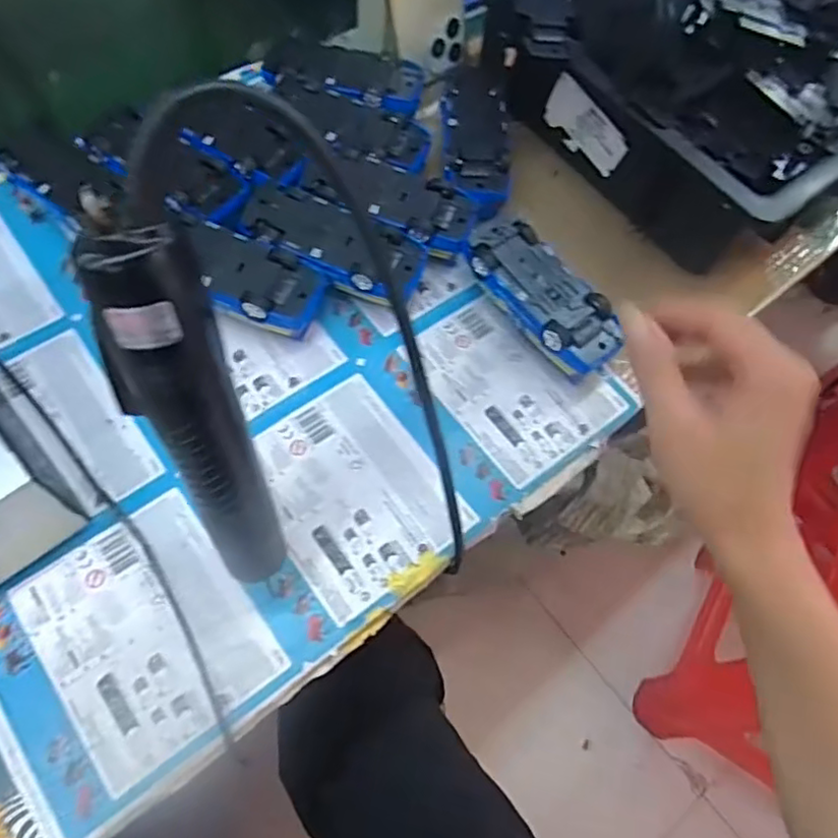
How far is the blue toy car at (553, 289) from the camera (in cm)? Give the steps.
Endpoints: (478, 228), (610, 360)
Real span ~ 13.2 cm
Span in the image = sqrt((610 - 478)**2 + (360 - 228)**2) = 187 px
Focal length ~ 640 px
Distance = focal length * real span / span in the image = 640 * 13.2 / 187 = 45.2 cm
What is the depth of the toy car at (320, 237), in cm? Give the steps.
Endpoints: (244, 205), (419, 284)
Real span ~ 13.9 cm
Span in the image = sqrt((419 - 244)**2 + (284 - 205)**2) = 192 px
Distance = focal length * real span / span in the image = 640 * 13.9 / 192 = 46.3 cm
